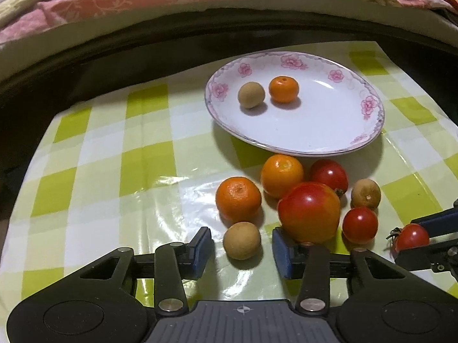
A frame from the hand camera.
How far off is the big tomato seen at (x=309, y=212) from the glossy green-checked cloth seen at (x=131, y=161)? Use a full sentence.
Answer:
The 3D distance between the glossy green-checked cloth seen at (x=131, y=161) and the big tomato seen at (x=309, y=212) comes to 17.1 centimetres.
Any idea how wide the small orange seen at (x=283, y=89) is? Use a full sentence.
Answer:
The small orange seen at (x=283, y=89) measures 3.3 centimetres across.
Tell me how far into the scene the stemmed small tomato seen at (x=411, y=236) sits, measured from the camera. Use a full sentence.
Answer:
The distance between the lens and the stemmed small tomato seen at (x=411, y=236) is 13.5 centimetres.
